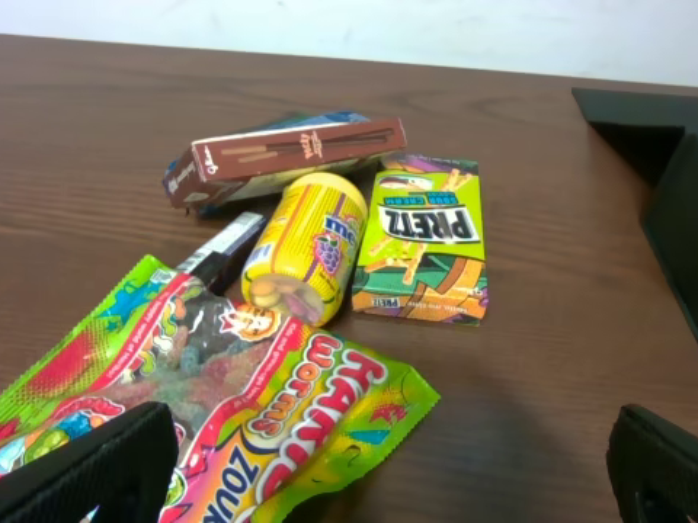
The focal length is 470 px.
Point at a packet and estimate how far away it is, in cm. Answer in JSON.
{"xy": [295, 407], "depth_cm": 21.3}
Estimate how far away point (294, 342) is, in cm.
24.6
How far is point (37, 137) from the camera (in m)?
0.42
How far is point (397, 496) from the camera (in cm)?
21.5
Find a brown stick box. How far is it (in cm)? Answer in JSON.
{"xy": [237, 166], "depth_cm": 26.3}
